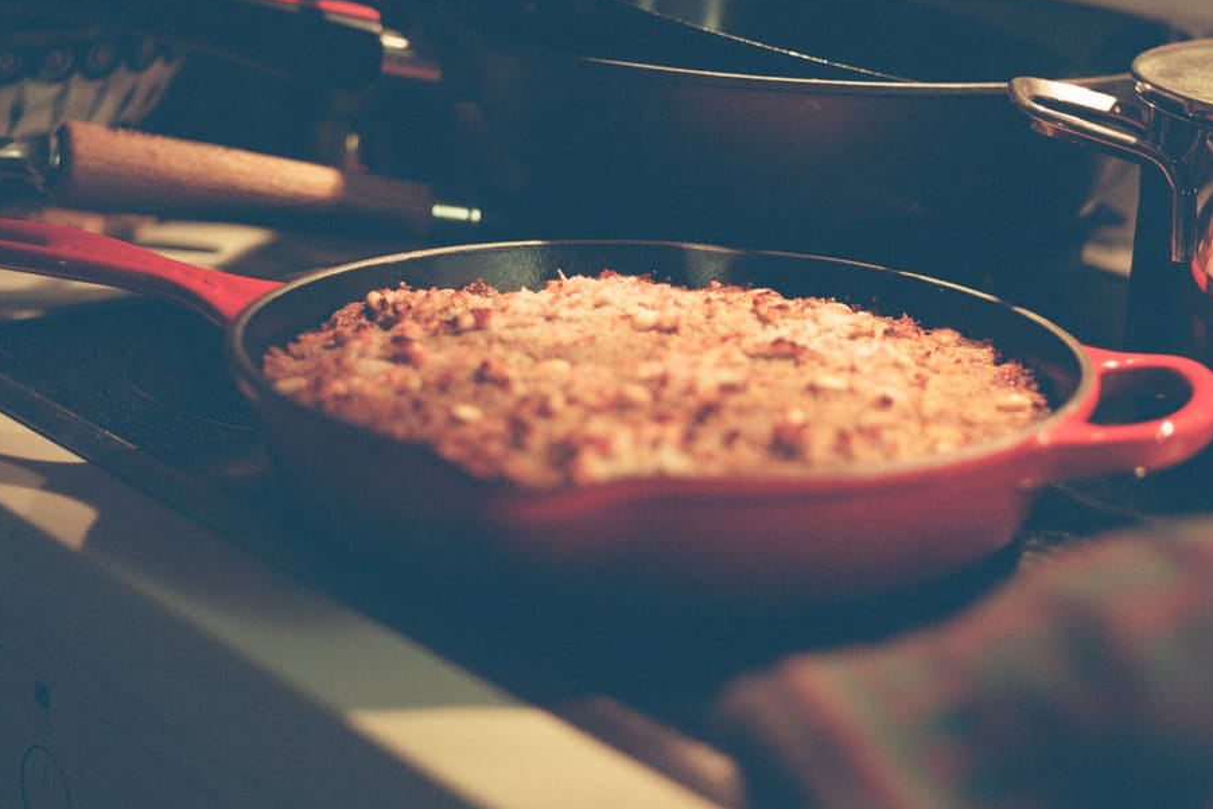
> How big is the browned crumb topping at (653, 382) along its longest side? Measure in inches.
Approx. 9.2 in
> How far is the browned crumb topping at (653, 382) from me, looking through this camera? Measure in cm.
Approx. 80.6 cm
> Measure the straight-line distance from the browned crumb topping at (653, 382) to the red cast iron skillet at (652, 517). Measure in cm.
Approx. 7.2 cm
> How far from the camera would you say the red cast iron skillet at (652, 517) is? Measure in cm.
Approx. 74.5 cm
